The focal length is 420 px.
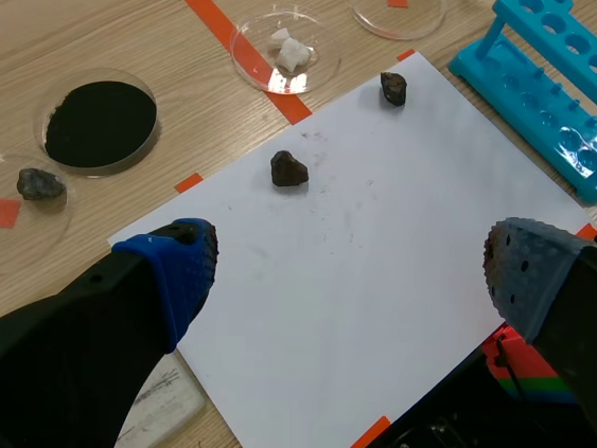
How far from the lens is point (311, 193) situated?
310 mm

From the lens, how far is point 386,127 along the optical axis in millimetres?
336

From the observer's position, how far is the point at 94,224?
29.5 centimetres

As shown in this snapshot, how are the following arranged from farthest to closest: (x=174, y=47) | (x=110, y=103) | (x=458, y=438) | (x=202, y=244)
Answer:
(x=174, y=47), (x=110, y=103), (x=458, y=438), (x=202, y=244)

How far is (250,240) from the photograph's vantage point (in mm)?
293

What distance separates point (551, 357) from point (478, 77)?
0.307 meters

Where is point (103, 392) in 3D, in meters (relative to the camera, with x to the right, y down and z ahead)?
(-0.038, 0.033, 0.081)

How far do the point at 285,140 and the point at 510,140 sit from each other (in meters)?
0.184

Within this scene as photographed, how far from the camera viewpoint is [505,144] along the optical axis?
13.21 inches

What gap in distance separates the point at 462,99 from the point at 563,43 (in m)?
0.083

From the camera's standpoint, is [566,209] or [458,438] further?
[566,209]

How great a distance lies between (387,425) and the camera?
0.817ft

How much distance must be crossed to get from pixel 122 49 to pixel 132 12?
0.042 metres

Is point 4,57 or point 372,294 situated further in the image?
point 4,57

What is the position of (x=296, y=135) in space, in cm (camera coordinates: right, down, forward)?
(-0.1, -6.9, 33.0)

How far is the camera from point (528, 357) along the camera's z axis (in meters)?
0.250

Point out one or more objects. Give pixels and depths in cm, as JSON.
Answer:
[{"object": "white paper", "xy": [346, 246], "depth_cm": 29.5}]

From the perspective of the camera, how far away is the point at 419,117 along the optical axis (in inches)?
13.47
